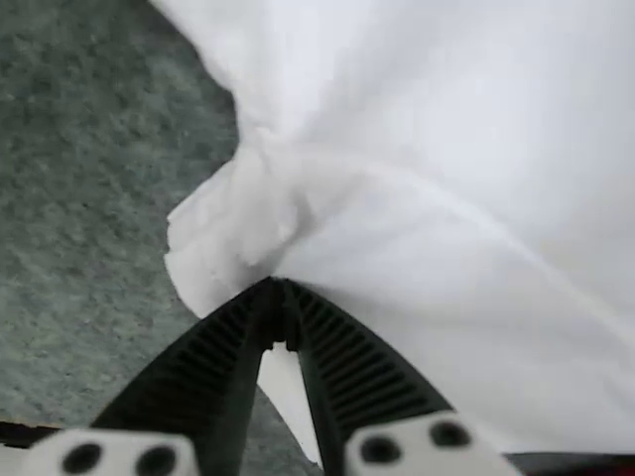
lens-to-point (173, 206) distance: 4.4 in
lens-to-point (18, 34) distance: 3.6 in
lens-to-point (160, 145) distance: 4.0 in
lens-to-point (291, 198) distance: 4.2 in
